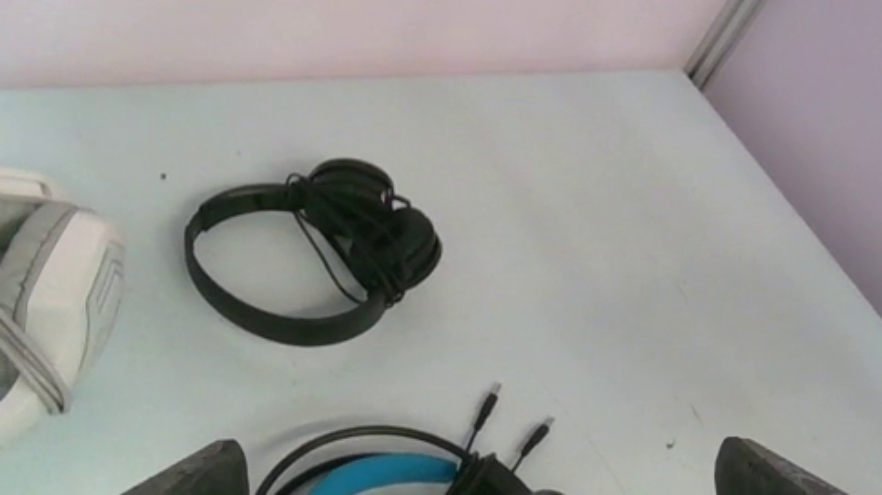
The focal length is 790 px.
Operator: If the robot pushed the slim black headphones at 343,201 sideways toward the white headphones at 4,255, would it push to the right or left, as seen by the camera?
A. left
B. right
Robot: A
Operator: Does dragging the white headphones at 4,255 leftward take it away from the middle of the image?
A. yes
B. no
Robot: A
